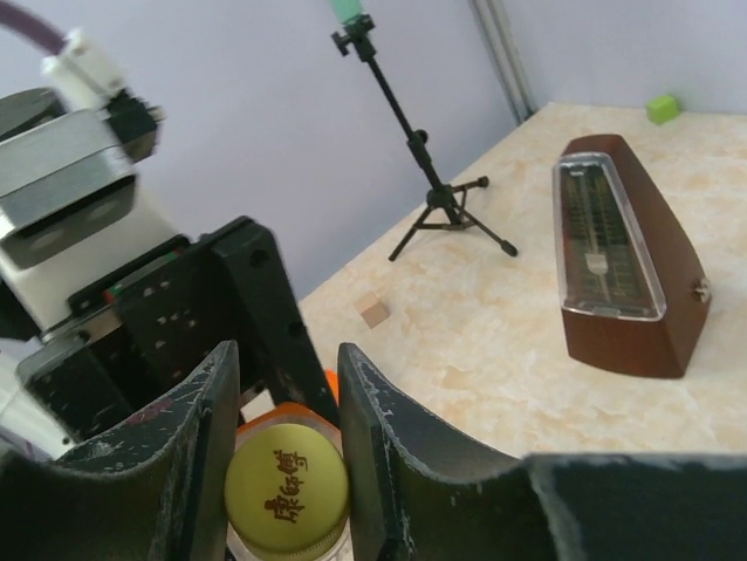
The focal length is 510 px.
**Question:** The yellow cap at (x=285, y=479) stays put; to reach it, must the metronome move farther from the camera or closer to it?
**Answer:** closer

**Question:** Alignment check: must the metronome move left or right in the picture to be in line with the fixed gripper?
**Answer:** left

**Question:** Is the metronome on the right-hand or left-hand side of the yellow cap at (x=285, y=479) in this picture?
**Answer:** right

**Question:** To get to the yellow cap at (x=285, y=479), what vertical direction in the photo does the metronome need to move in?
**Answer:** down

